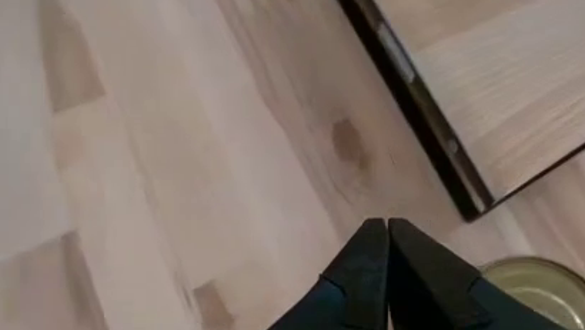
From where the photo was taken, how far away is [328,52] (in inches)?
11.50

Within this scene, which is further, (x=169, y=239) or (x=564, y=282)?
(x=169, y=239)

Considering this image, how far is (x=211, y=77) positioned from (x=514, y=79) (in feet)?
0.57

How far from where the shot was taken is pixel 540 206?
25.4 cm

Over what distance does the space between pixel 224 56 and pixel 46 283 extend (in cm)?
15.8

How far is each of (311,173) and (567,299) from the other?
146 millimetres

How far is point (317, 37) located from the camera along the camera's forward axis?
11.63 inches

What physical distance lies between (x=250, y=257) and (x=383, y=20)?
146mm

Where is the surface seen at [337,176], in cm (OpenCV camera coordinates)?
(2.6, 0.6, 26.6)

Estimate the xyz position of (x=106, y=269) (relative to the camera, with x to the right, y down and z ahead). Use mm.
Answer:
(-96, 54, 258)

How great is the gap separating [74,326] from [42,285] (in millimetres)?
28

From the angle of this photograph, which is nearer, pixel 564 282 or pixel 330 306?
pixel 330 306

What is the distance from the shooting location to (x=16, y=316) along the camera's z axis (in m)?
0.25

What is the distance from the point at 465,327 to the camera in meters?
0.06

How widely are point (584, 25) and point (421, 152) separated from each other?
11.4 cm

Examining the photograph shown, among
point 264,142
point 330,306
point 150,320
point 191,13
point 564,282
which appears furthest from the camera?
point 191,13

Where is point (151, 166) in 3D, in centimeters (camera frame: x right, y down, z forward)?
(-7.8, 0.1, 27.4)

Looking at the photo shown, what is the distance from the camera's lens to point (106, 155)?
0.28 m

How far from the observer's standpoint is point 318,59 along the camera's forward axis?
290mm

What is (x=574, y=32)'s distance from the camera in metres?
0.24

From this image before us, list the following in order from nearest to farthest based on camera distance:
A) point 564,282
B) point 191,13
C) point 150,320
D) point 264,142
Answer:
point 564,282, point 150,320, point 264,142, point 191,13

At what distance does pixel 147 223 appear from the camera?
0.26 metres

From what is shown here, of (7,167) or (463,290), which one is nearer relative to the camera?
(463,290)
